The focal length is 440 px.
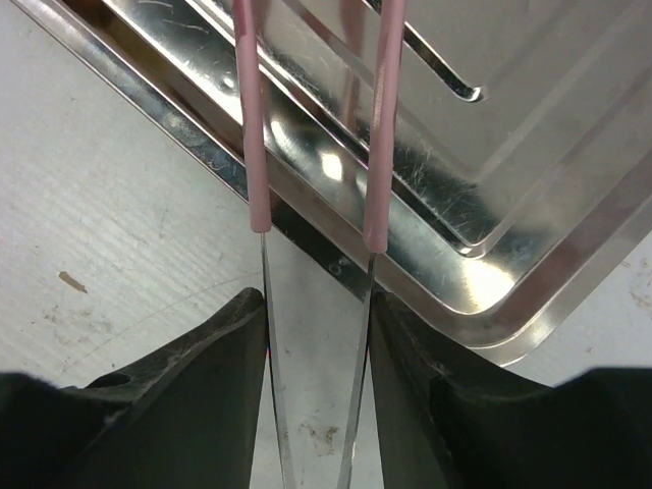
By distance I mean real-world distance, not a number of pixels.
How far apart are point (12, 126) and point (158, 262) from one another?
7.2 cm

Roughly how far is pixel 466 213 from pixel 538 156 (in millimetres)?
37

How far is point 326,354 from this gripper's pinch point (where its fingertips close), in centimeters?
4.9

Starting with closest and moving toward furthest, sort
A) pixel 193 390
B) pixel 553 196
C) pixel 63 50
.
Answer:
pixel 193 390
pixel 63 50
pixel 553 196

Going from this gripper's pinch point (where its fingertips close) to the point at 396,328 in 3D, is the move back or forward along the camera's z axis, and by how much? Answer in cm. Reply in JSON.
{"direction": "back", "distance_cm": 4.6}

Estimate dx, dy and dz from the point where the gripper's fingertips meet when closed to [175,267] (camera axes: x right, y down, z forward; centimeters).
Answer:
(-5.7, -0.9, 2.7)

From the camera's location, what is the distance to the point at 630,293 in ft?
0.644

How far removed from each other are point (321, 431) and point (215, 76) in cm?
15.4

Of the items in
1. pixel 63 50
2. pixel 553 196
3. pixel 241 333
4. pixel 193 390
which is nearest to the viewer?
pixel 193 390

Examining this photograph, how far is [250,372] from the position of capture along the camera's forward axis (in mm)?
111

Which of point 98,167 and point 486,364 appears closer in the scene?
point 486,364

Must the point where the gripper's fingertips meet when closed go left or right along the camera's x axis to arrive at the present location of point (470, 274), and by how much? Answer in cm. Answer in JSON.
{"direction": "right", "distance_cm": 6.4}

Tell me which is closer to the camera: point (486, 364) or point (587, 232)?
point (486, 364)

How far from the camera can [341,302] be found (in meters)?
0.185

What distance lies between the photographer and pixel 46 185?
0.547 ft

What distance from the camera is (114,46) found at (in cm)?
15.6

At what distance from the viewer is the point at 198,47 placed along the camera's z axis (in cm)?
16.1

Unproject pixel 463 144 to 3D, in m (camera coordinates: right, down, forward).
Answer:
(0.055, -0.040, 0.176)

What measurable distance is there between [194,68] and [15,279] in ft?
0.355

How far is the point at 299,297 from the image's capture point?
0.183m

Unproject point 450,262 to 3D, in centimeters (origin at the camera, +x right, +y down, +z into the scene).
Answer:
(5.2, 0.7, 18.6)

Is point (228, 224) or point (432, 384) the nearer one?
point (432, 384)

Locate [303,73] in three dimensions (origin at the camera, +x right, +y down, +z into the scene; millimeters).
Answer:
(-9, -64, 166)

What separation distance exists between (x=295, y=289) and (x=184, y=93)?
8.7 centimetres

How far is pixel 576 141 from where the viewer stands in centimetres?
18.0

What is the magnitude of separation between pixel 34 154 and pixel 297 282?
0.111m

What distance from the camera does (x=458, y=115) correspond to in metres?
0.174
